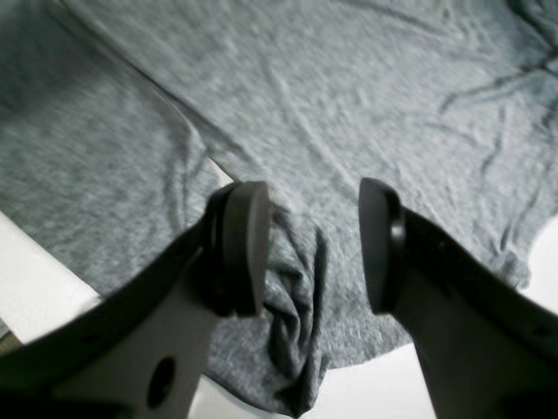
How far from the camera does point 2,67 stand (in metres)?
0.237

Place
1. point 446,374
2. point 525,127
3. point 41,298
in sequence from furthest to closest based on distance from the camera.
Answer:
point 525,127
point 41,298
point 446,374

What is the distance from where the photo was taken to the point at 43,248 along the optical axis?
0.753ft

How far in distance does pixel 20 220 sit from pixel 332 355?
246 mm

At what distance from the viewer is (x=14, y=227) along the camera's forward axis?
22.7 centimetres

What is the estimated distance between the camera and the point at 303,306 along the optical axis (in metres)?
0.254

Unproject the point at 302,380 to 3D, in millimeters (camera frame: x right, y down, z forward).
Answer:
(19, 131, 243)

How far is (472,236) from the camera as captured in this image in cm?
31.8

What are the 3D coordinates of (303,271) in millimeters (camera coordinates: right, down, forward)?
(21, 51, 261)

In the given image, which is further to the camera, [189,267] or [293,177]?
[293,177]

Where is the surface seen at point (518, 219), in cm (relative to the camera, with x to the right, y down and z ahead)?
(27.5, 1.1, 34.0)

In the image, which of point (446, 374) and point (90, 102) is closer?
point (446, 374)

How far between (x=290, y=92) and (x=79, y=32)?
16.6 cm

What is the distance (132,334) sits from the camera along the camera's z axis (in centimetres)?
6.0

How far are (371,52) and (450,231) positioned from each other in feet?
0.660

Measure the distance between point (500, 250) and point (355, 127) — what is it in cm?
20.9

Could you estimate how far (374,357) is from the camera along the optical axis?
27.1 centimetres

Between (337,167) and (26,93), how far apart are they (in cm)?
24.0

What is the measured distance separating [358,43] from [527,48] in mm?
259

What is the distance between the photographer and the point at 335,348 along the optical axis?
262 mm

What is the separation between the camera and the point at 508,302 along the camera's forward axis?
0.186 feet

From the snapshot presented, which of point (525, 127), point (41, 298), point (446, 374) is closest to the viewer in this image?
point (446, 374)

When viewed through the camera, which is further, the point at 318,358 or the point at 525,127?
the point at 525,127
